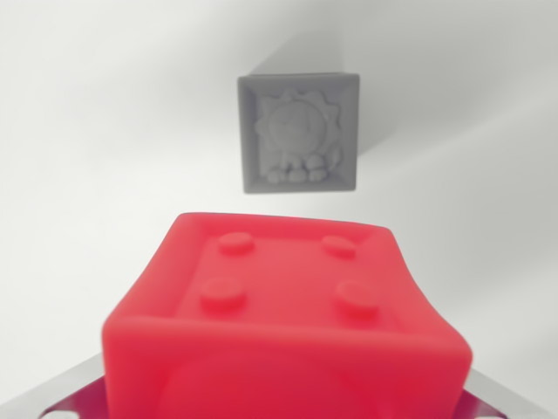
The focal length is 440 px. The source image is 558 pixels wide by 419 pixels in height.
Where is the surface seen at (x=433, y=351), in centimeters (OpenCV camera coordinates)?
(2.2, 2.1, 6.7)

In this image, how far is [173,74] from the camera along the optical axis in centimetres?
24.5

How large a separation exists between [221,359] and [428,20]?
8.89 inches

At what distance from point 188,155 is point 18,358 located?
187 millimetres

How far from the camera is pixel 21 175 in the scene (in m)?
0.263

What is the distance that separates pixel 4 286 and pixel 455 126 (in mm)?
295

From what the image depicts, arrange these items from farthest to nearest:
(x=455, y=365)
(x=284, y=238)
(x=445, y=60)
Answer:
(x=445, y=60) > (x=284, y=238) > (x=455, y=365)

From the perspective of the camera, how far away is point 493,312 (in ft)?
0.946

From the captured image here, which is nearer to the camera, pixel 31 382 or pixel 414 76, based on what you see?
pixel 414 76

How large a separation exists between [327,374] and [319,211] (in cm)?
20.2

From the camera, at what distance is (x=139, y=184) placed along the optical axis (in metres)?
0.264

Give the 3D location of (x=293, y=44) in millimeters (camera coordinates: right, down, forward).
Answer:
(4, -90, 240)

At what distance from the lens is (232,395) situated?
0.070 meters

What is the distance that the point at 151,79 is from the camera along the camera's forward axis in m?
0.246

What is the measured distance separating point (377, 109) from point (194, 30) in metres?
0.108

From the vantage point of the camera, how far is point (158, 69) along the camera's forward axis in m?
0.244

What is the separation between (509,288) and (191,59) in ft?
0.781

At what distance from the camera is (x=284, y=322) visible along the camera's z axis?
0.069 m

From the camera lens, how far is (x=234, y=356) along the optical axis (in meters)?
0.067

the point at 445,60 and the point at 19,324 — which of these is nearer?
the point at 445,60

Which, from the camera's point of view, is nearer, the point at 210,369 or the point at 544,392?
the point at 210,369

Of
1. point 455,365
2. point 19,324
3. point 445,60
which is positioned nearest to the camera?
point 455,365

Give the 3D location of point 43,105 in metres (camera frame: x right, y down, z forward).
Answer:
(-0.136, -0.059, 0.250)
